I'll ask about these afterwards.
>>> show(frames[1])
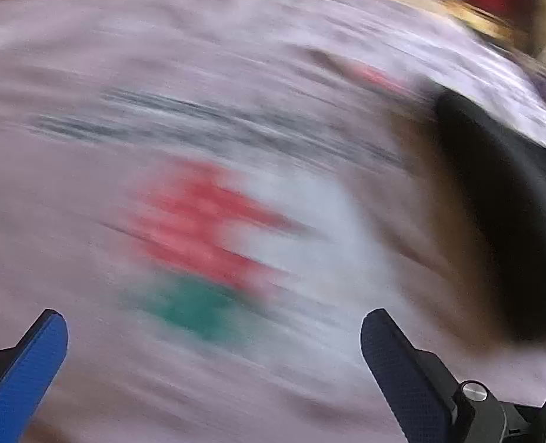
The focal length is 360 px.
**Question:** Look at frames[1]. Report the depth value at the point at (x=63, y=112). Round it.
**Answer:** Somewhere near 0.20 meters.

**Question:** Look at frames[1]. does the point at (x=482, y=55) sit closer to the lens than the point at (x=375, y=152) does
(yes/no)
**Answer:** no

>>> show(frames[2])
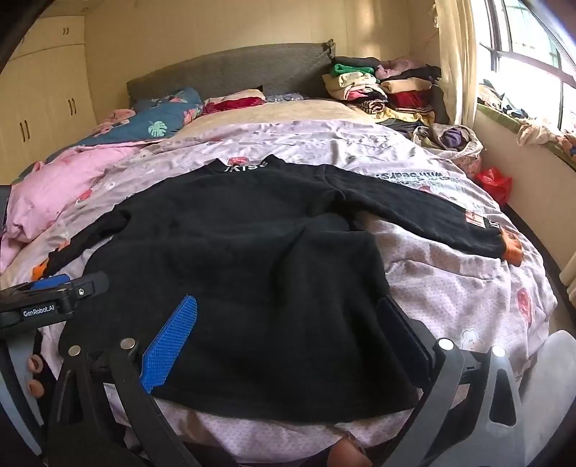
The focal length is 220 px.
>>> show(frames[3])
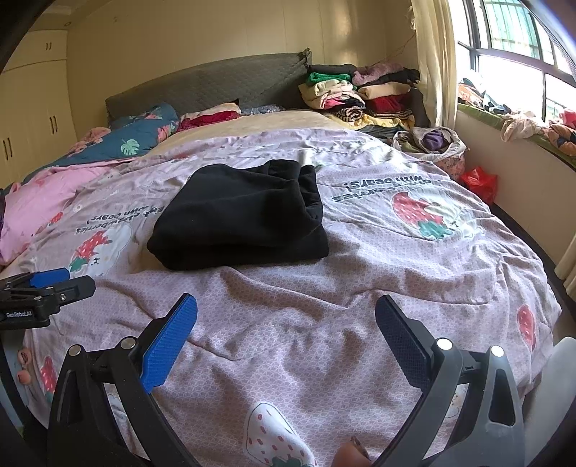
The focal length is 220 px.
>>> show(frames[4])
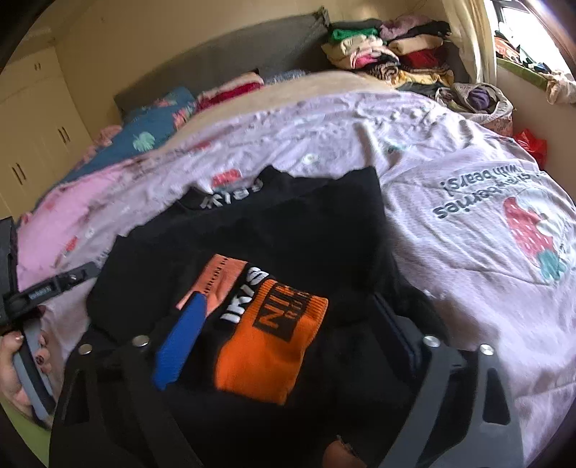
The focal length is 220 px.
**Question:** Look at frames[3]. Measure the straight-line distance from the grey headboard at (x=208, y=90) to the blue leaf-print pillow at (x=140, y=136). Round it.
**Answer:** The distance is about 1.05 meters.

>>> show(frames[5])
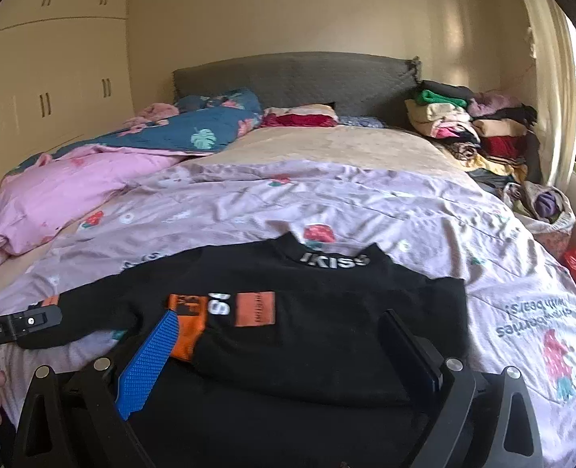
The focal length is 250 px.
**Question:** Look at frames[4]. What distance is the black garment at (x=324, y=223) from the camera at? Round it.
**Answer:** It's roughly 0.20 meters from the lens.

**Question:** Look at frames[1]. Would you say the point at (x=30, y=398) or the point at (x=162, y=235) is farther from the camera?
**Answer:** Probably the point at (x=162, y=235).

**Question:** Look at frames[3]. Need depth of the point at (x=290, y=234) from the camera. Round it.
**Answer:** Roughly 0.20 meters.

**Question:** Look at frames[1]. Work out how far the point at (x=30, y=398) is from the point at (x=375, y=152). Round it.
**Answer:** Somewhere around 0.27 meters.

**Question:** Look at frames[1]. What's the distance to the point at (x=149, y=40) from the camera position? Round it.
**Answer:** The depth is 0.28 meters.

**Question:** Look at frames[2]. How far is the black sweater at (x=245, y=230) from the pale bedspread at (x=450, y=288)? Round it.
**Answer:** I'd say 0.26 meters.

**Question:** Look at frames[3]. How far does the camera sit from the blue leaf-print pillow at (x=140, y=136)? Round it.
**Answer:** Maybe 0.93 meters.

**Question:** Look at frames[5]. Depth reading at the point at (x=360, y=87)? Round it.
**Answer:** The camera is 1.60 meters from the point at (x=360, y=87).

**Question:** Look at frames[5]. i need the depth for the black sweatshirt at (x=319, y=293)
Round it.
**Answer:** Estimated at 0.28 meters.

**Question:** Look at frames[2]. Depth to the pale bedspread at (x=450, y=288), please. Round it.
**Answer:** Maybe 0.19 meters.

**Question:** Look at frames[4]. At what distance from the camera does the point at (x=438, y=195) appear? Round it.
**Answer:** Somewhere near 0.20 meters.

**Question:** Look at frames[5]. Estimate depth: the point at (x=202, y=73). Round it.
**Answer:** Looks like 1.75 meters.

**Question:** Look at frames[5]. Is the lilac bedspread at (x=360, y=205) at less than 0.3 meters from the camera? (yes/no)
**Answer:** no

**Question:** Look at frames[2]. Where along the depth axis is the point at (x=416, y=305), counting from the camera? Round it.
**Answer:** 0.18 meters, roughly.

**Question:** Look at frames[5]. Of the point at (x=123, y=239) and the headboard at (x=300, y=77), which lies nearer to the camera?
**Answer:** It's the point at (x=123, y=239).

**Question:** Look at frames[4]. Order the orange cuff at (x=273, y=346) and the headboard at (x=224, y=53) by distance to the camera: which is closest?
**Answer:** Going with the orange cuff.

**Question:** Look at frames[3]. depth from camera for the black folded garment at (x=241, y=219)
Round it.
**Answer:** Approximately 0.21 meters.

